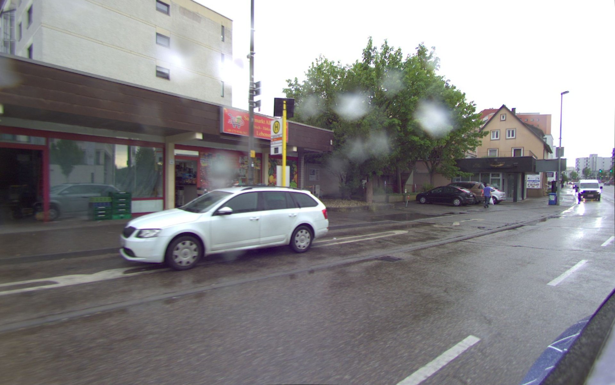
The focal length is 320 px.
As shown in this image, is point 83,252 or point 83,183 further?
point 83,183

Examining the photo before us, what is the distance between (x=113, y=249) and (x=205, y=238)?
232 centimetres

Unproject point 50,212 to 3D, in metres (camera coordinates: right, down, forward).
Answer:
(-7.72, 0.70, 9.71)

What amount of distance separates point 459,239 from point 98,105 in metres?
11.2

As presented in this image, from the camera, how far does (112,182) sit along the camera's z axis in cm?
1114

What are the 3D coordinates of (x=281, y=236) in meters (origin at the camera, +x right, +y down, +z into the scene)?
(-0.48, 1.00, 6.98)

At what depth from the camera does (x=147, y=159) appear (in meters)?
12.0

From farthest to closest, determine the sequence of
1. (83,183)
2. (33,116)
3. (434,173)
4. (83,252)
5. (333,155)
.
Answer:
(434,173), (333,155), (83,183), (33,116), (83,252)

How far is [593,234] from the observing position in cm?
1090

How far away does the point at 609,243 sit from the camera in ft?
30.6

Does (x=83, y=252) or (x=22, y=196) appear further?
(x=22, y=196)

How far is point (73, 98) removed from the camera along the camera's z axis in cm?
819

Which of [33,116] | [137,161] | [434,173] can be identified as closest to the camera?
[33,116]

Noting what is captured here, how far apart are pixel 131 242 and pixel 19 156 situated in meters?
10.4

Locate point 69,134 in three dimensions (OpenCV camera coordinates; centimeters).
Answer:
(-740, -165, 1005)

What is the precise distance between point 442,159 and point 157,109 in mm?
28018

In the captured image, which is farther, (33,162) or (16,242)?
(33,162)

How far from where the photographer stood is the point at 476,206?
2312cm

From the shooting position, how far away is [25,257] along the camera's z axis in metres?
5.77

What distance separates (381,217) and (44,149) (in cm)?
1254

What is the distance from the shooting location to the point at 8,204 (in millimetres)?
10913

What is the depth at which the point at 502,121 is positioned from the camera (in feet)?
152

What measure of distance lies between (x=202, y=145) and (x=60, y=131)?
5.01m
